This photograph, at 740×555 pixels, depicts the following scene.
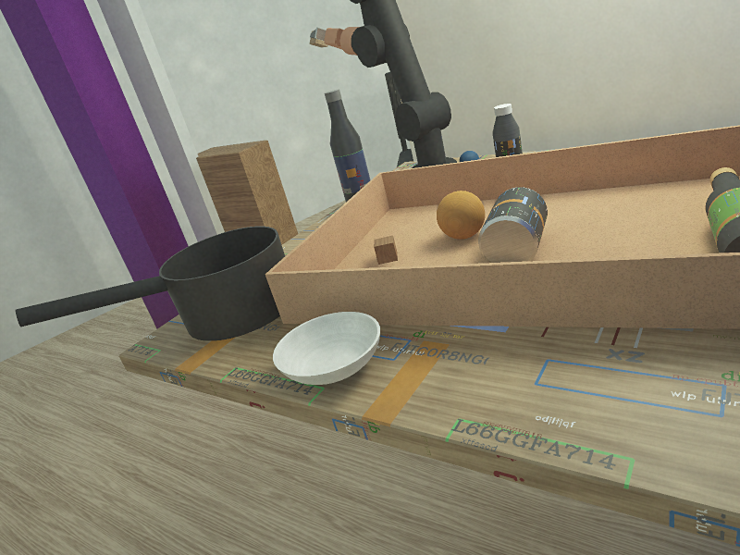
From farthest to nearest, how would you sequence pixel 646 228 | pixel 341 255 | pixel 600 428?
1. pixel 341 255
2. pixel 646 228
3. pixel 600 428

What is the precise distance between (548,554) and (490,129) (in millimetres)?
943

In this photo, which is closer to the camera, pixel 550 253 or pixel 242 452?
pixel 550 253

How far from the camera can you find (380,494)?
4.475ft

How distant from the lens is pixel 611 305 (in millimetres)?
512

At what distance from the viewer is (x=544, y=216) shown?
697mm

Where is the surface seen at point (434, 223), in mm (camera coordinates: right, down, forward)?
(108, -91, 887)

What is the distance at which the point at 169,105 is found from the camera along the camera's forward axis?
80.49 inches

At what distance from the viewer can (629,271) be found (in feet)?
1.605

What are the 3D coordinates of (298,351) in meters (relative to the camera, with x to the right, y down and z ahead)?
(-0.082, 0.084, 0.601)

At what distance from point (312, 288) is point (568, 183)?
47.7cm

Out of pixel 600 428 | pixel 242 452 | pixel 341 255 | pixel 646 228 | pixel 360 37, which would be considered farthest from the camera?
pixel 242 452

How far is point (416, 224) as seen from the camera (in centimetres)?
90.3

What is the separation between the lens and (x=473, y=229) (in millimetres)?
768

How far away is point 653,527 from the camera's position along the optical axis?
1.110m

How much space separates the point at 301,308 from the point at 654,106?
823mm

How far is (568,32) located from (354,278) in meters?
0.767

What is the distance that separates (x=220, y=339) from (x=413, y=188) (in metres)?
0.459

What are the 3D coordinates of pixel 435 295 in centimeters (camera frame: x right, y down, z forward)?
(7.3, 2.0, 58.6)

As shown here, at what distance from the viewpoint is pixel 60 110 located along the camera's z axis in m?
2.000

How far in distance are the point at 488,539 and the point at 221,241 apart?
35.02 inches

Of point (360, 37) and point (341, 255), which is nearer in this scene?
point (341, 255)
